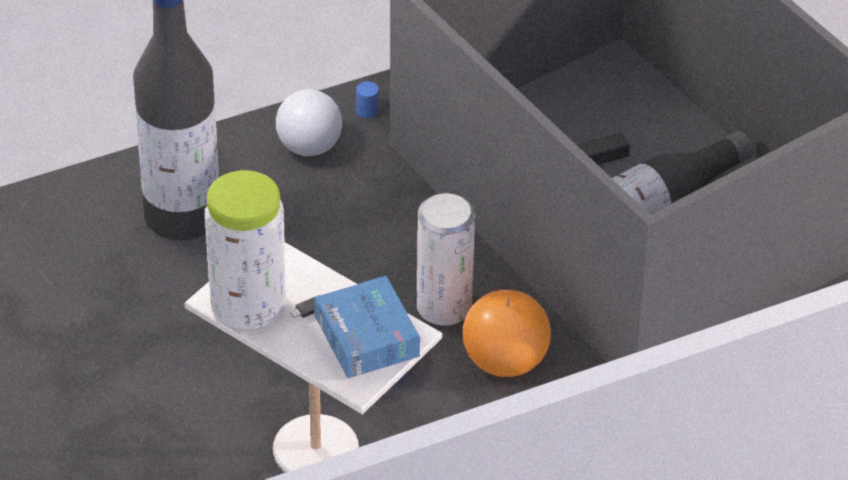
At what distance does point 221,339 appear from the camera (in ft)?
9.461

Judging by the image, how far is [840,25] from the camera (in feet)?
14.848

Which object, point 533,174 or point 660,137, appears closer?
point 533,174

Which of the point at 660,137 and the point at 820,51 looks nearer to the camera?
the point at 820,51

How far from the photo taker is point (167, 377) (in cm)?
285.0

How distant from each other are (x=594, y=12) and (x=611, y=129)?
0.130m

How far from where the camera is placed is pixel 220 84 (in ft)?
14.507

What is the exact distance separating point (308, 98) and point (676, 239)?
0.470m

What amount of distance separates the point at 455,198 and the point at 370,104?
286mm

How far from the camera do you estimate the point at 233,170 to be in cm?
304.3

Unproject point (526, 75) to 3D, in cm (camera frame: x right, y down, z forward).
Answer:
(10.6, -17.0, 312.2)

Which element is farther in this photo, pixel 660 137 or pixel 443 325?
pixel 660 137

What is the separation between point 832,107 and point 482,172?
341 mm

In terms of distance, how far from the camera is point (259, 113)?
3.101 m

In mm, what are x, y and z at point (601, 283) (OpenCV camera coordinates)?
(165, 40, 2810)

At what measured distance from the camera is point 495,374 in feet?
9.294

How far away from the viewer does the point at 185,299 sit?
2.919 m

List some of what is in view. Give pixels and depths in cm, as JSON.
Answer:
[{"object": "ball", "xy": [308, 122], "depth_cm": 301.0}, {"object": "block", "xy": [606, 148], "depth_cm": 304.0}]
